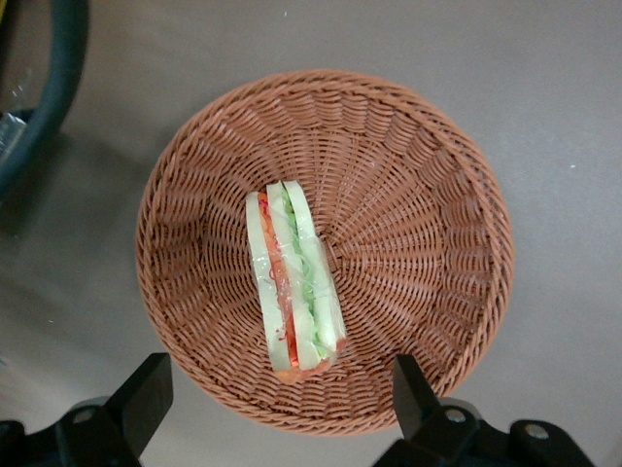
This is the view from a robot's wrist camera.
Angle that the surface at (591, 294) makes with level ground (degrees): 0 deg
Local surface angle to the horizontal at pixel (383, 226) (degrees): 2 deg
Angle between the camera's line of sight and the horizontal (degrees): 77 deg
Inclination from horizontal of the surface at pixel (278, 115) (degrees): 60 deg
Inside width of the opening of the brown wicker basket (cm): 27.3cm
